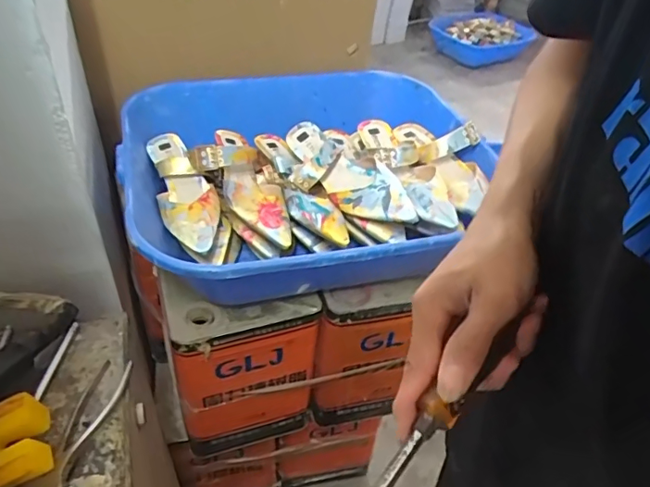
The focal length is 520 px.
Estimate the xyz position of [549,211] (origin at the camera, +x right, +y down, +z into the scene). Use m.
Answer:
(0.139, -0.020, 0.323)

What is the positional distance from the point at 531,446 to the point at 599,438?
0.054 m

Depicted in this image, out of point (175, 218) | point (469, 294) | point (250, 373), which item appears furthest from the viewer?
point (250, 373)

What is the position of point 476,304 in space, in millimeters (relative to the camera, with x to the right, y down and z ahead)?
(91, 36, 314)

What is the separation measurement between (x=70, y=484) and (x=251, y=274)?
28.9 centimetres

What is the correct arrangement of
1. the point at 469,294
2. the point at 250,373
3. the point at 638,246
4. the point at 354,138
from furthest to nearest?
the point at 354,138 → the point at 250,373 → the point at 469,294 → the point at 638,246

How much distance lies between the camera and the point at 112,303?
2.884 ft

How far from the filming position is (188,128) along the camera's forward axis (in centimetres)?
99.1

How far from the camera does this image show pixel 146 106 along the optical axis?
2.978ft

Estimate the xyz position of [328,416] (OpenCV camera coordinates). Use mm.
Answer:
(6, 332, 1004)

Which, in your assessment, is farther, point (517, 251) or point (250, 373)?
point (250, 373)

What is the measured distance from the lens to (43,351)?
0.640m

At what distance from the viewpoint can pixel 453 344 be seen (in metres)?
0.312

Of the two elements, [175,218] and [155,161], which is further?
[155,161]

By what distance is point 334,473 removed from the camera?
123.3 centimetres

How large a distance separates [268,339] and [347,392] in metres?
0.234

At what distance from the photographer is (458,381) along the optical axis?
1.009 feet

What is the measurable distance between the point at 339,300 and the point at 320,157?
0.225m

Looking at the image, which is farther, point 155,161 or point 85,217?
point 155,161

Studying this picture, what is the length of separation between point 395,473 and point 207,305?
565 mm

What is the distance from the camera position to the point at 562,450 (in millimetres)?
300

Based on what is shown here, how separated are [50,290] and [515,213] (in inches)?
29.64

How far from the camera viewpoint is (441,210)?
760 millimetres
